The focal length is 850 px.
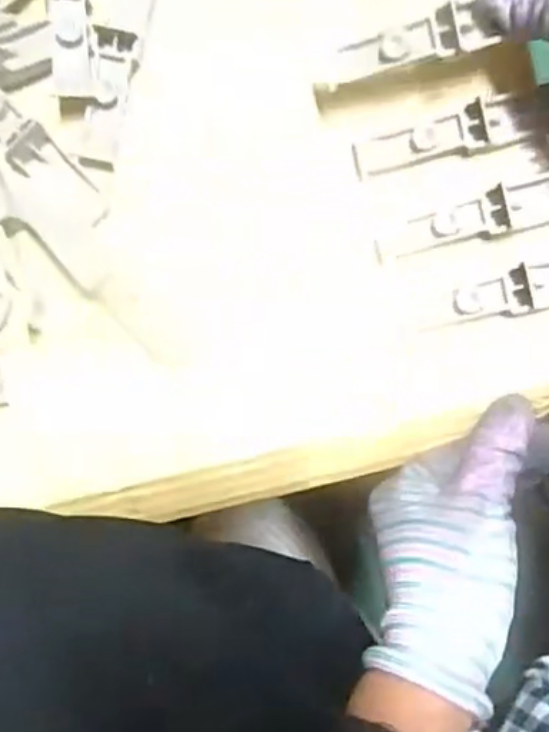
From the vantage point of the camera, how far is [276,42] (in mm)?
400

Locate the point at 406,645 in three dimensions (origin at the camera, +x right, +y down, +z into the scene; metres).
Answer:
(0.053, 0.112, 0.327)

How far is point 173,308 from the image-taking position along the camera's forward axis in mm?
394

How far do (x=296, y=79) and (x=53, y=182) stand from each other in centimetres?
11.9

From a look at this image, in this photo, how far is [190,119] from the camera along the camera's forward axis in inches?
15.95

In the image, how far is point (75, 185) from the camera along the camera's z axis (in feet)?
1.313

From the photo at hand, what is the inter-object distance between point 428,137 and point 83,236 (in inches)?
6.25

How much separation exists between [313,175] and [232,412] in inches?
4.49

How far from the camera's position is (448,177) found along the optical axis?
38.1cm

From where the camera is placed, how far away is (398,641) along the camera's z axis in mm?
332

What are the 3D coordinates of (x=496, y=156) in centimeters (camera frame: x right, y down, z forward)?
(9.8, -9.0, 37.8)

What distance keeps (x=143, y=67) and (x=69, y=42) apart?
33 millimetres

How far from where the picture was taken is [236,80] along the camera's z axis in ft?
1.330

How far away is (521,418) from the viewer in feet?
1.182

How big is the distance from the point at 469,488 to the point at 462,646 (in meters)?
0.064

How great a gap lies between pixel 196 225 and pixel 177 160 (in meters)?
0.031

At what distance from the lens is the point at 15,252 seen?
0.402 meters

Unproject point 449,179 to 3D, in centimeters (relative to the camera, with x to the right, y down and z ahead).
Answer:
(7.8, -8.1, 38.0)
